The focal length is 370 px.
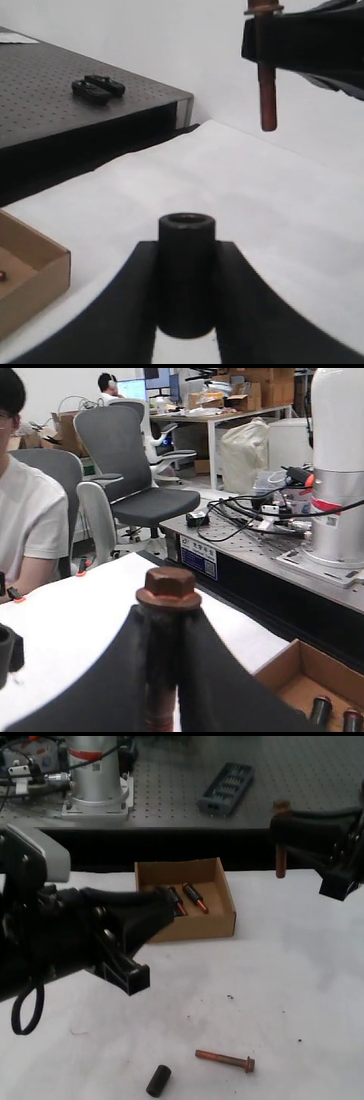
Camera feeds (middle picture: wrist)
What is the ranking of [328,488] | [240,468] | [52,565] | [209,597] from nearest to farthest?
1. [328,488]
2. [209,597]
3. [52,565]
4. [240,468]

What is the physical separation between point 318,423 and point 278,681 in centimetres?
34.4

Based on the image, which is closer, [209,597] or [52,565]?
[209,597]

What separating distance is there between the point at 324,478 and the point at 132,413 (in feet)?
6.023

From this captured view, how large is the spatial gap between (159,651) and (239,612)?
0.500 meters

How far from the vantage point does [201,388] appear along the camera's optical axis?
336.9 cm

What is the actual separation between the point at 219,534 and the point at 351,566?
0.246 meters

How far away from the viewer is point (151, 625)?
10.1 cm

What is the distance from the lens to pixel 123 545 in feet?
6.567

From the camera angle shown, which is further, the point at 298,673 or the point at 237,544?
the point at 237,544

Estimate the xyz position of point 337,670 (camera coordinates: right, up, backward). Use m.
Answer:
(0.169, -0.132, -0.424)

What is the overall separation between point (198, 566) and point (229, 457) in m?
2.152

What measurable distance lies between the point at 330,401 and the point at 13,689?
0.566 m

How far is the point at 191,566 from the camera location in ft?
2.531

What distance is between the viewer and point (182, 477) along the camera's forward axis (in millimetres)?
3304

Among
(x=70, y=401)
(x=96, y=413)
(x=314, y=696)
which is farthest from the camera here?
(x=70, y=401)

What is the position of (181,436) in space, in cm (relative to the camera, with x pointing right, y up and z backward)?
(-0.3, 101.6, -328.8)

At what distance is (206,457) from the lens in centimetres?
327.3

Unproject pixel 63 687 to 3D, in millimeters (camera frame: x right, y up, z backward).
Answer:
(-156, -180, -492)

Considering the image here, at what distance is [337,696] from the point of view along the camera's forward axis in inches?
16.94

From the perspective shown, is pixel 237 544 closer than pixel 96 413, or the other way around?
pixel 237 544

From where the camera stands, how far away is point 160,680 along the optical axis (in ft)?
0.343

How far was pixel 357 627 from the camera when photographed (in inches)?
19.35
